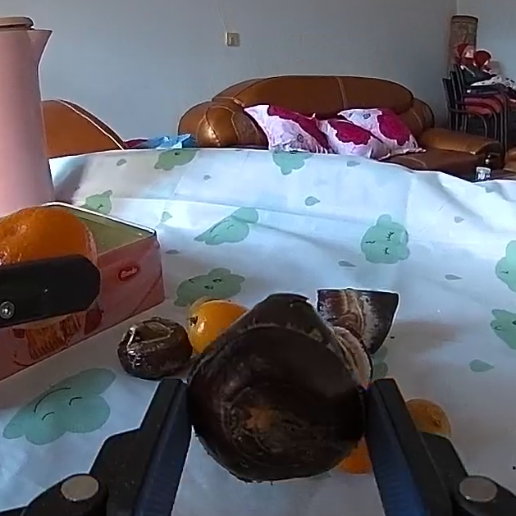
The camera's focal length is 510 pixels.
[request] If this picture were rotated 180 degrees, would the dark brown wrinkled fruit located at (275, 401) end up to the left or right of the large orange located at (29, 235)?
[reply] left
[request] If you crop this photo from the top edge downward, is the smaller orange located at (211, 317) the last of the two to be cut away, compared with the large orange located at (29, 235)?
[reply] yes
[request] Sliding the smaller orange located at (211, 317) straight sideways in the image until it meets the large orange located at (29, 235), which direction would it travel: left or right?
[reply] left
